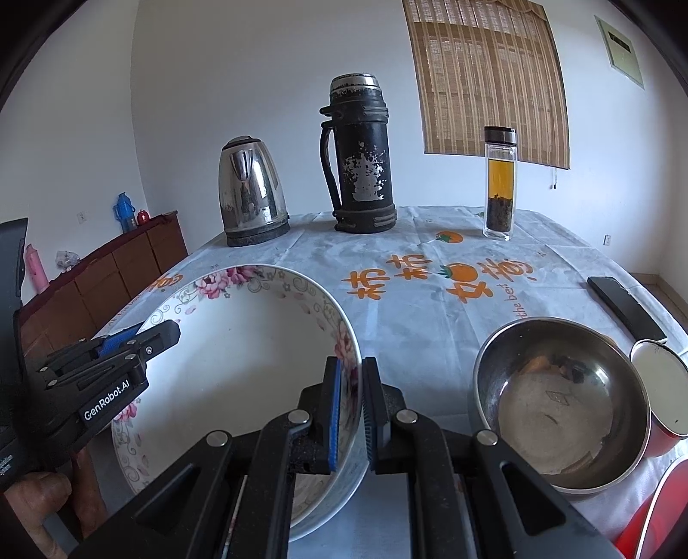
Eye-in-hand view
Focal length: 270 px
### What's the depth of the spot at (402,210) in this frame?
~661 millimeters

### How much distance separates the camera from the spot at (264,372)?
~152 millimeters

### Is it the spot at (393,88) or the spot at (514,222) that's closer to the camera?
the spot at (514,222)

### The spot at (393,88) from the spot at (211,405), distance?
~1850 millimeters

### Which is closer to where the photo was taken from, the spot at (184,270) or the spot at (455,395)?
the spot at (455,395)

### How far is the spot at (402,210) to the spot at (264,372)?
~611 millimeters

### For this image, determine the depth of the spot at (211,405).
~136 millimeters

